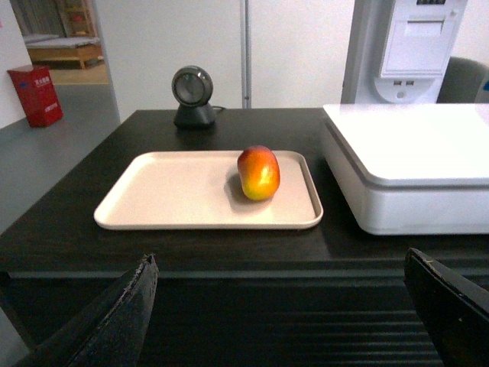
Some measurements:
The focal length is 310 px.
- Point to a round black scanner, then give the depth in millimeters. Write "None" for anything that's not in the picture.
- column 192, row 95, 697 millimeters
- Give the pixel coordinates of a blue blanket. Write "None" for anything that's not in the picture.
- None
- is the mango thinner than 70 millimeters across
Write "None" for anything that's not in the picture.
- Yes.
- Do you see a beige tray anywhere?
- Yes.
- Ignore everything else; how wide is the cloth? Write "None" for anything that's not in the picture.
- None
